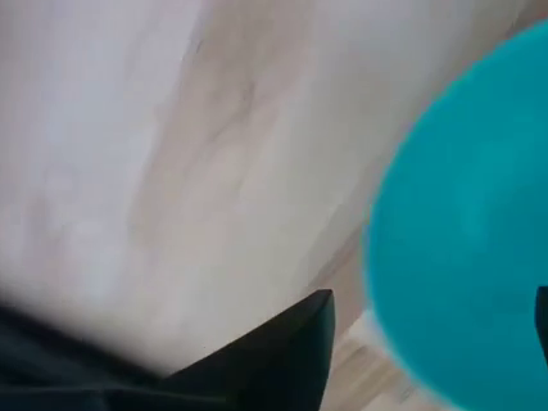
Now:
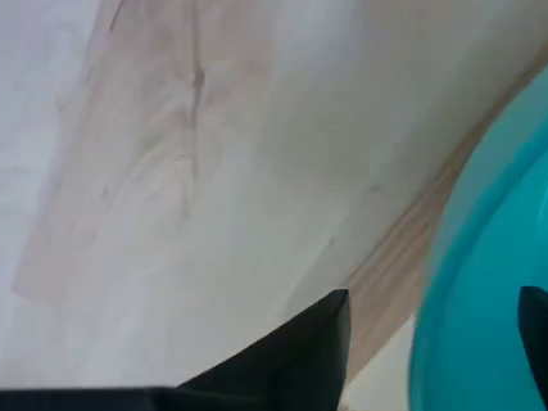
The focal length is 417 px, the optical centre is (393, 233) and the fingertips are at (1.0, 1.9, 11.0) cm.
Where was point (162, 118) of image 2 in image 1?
[224, 119]
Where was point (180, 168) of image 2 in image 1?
[235, 151]
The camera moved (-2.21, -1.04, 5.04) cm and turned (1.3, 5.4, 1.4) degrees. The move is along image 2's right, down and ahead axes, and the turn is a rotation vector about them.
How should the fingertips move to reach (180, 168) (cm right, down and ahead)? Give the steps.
Match in image 1: (235, 151)
Lens distortion: small
With the camera's turn undone = (235, 151) rotated by (-1.3, -5.4, -1.4) degrees = (187, 162)
Shift in x = 187 - 180 = 7 px, too small to triangulate
Estimated depth: about 13.3 cm
Right of the camera = (x - centre x) * depth / focal length = (180 - 393) * 13.3 / 417 = -6.8 cm
Down from the camera = (y - centre y) * depth / focal length = (168 - 233) * 13.3 / 417 = -2.1 cm
Offset = (right, down, depth) - fingertips = (-6.8, -2.1, 13.3) - (1.0, 1.9, 11.0) = (-7.8, -4.0, 2.3) cm
Is that point where the fingertips would close? no
